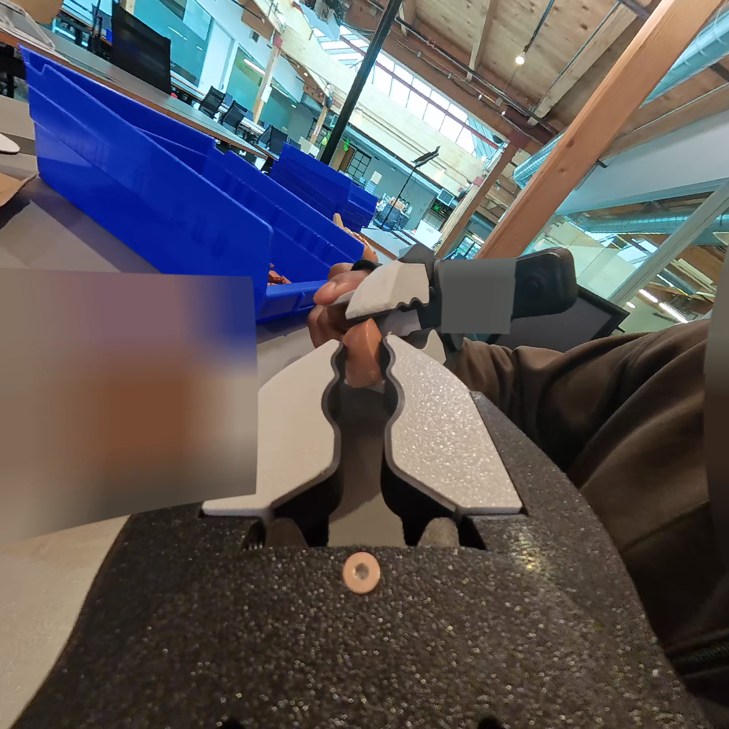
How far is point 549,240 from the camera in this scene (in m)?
4.890

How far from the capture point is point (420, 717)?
37 mm

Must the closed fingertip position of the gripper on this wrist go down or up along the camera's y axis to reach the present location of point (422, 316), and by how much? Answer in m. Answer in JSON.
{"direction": "up", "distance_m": 0.027}

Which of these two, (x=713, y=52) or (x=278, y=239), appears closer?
(x=278, y=239)

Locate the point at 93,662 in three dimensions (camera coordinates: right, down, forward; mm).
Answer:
(-39, 43, 44)

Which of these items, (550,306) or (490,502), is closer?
(490,502)

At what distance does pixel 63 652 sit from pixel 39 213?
36.9 cm

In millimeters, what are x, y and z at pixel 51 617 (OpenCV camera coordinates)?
(-104, 84, 101)

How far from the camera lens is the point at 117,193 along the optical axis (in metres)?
0.276

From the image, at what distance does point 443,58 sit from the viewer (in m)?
4.785

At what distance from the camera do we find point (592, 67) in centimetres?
357.9

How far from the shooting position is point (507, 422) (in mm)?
84

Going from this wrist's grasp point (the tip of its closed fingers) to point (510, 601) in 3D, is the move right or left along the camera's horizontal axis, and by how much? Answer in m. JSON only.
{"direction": "right", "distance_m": 0.023}

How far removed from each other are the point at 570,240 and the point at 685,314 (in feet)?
6.203

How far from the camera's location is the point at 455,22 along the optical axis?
420.1 centimetres

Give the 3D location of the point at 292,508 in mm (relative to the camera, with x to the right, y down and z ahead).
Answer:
(-16, 31, 66)

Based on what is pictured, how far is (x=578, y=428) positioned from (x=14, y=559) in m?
0.427

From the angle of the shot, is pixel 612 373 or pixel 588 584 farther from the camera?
pixel 612 373

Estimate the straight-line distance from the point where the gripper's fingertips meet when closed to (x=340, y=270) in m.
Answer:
0.112

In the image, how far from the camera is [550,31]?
11.510 feet

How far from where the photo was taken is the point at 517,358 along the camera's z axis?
41.8cm

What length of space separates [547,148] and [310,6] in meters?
3.776

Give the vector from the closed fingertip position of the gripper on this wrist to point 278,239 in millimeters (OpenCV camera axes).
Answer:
(-125, -173, 303)

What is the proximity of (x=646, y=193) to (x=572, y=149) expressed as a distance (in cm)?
262.2

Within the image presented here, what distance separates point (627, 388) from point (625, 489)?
11.2 centimetres

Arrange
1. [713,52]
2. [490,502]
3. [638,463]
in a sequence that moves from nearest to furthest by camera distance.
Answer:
[490,502] → [638,463] → [713,52]

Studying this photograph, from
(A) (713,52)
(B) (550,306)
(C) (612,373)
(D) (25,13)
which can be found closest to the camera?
(B) (550,306)
